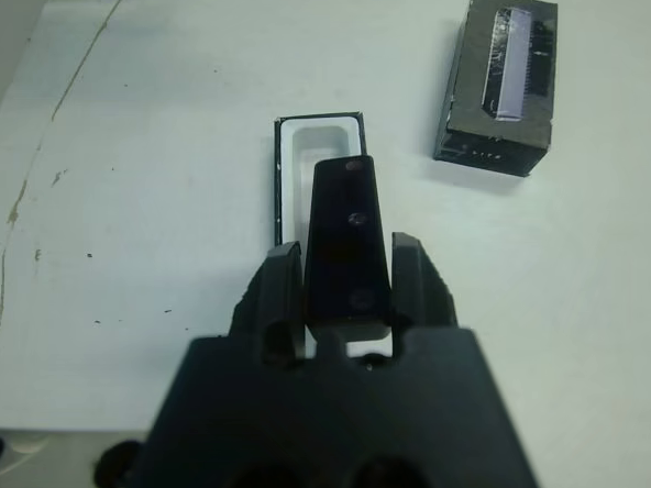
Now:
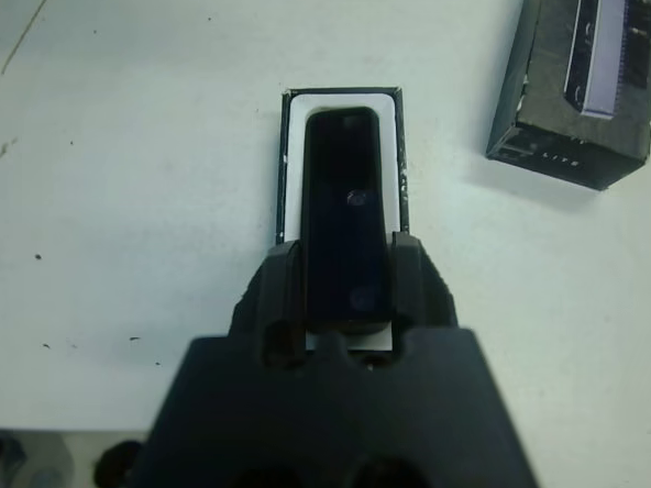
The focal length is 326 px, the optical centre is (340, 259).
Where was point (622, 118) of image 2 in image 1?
[528, 119]
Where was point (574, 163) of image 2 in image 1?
[497, 156]
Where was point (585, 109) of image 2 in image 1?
[498, 115]
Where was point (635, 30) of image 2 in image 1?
[538, 52]
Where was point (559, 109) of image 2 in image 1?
[478, 117]
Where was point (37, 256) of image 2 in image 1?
[87, 256]
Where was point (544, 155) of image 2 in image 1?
[474, 153]
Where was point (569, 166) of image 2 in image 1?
[494, 159]
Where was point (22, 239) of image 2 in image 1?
[74, 244]
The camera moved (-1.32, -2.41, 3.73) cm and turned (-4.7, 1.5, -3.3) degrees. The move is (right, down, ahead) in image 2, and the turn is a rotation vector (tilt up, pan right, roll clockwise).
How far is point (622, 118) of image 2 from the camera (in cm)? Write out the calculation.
In image 1: (528, 119)
Lens distortion: small
Without the rotation = (528, 119) rotated by (4.7, -1.5, 3.3) degrees = (532, 100)
Parallax in x = 532 - 622 = -90 px
Pixels from centre = 532 - 340 = 192 px
Depth = (focal length * move right - pixels from centre * move ahead) / parallax = (326 * (-1.32) - 192 * 3.73) / (-90) = (-430.32 - 716.16) / (-90) = -1146.48 / (-90) = 12.7 cm
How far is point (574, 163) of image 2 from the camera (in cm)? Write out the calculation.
In image 1: (497, 156)
Lens distortion: small
Without the rotation = (497, 156) rotated by (4.7, -1.5, 3.3) degrees = (497, 137)
Parallax in x = 497 - 574 = -77 px
Pixels from centre = 497 - 340 = 157 px
Depth = (focal length * move right - pixels from centre * move ahead) / parallax = (326 * (-1.32) - 157 * 3.73) / (-77) = (-430.32 - 585.61) / (-77) = -1015.93 / (-77) = 13.2 cm
